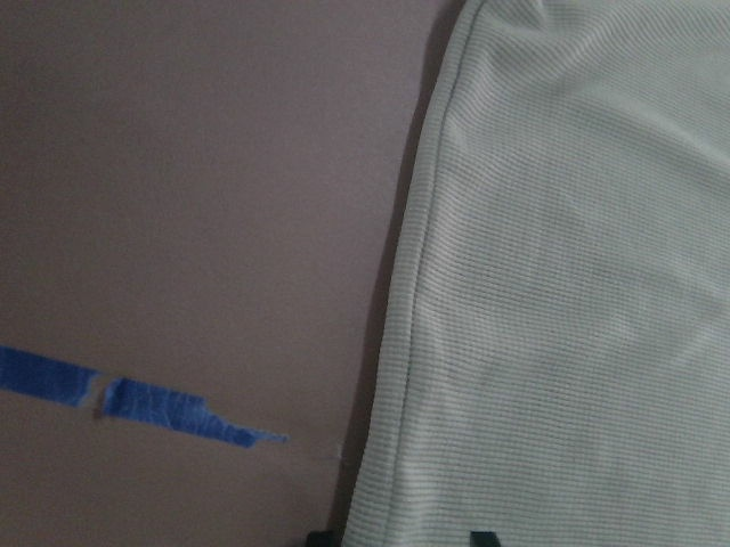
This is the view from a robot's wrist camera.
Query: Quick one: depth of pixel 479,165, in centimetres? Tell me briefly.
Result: Along the camera's viewing axis, pixel 479,165 is 19.0 centimetres out.
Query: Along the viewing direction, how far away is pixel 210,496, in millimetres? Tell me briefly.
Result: The estimated depth of pixel 210,496 from the camera is 143 millimetres.
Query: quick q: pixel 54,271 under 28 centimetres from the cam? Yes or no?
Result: Yes
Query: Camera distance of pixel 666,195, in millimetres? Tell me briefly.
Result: Looking through the camera, pixel 666,195 is about 223 millimetres away.
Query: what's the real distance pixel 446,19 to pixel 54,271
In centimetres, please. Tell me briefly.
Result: The estimated distance from pixel 54,271 to pixel 446,19 is 15.7 centimetres.
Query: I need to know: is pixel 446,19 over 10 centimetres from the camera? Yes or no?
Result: Yes
